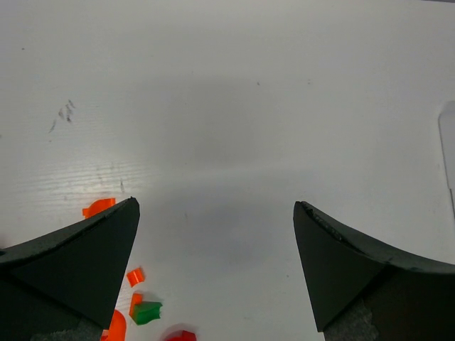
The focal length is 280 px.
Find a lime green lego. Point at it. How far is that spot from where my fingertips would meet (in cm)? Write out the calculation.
Where the fingertips would meet: pixel (215, 205), depth ~ 14.9 cm
Lime green lego: pixel (146, 312), depth ~ 30.8 cm
Ahead = object depth - fingertip depth = 30.8 - 14.9 = 15.9 cm
Right of the fingertips ~ -8.4 cm
Down from the fingertips ~ 13.9 cm
Total distance = sqrt(ahead**2 + right**2 + down**2) = sqrt(15.9**2 + (-8.4)**2 + 13.9**2) = 22.7 cm
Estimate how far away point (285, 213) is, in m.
0.385
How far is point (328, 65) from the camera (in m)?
0.423
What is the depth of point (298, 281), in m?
0.384
